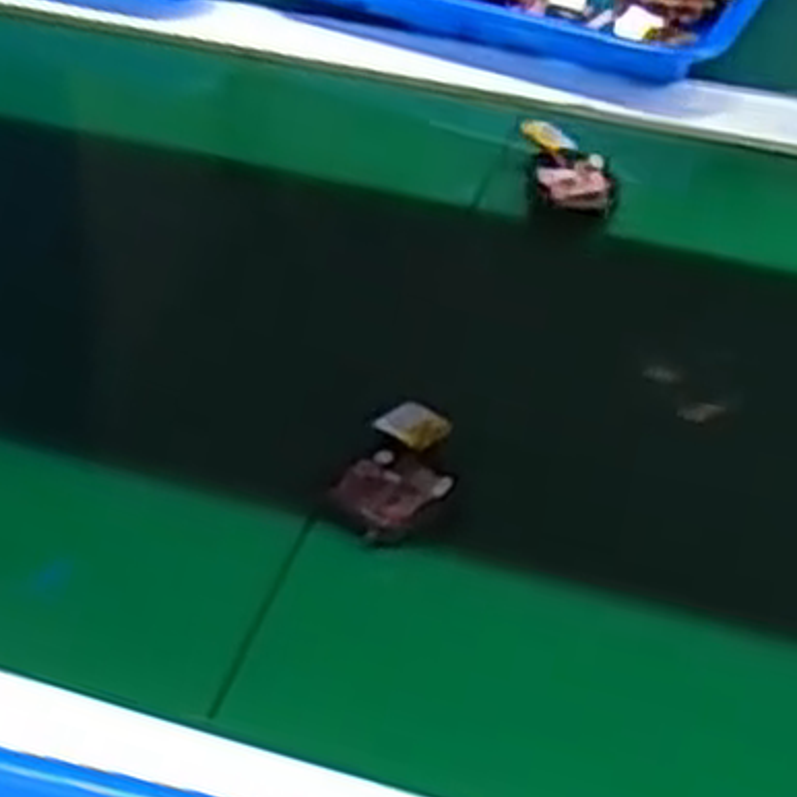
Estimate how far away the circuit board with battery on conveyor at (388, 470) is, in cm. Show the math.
Edges: (440, 413), (361, 536)
Actual span: about 5.1 cm
Apparent span = sqrt((440 - 361)^2 + (536 - 413)^2) = 146 px
Focal length: about 1490 px
Distance = focal length * actual span / apparent span = 1490 * 5.1 / 146 = 52.0 cm
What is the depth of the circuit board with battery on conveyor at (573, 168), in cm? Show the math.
Edges: (519, 131), (616, 195)
Actual span: about 5.2 cm
Apparent span = sqrt((616 - 519)^2 + (195 - 131)^2) = 116 px
Distance = focal length * actual span / apparent span = 1490 * 5.2 / 116 = 66.8 cm
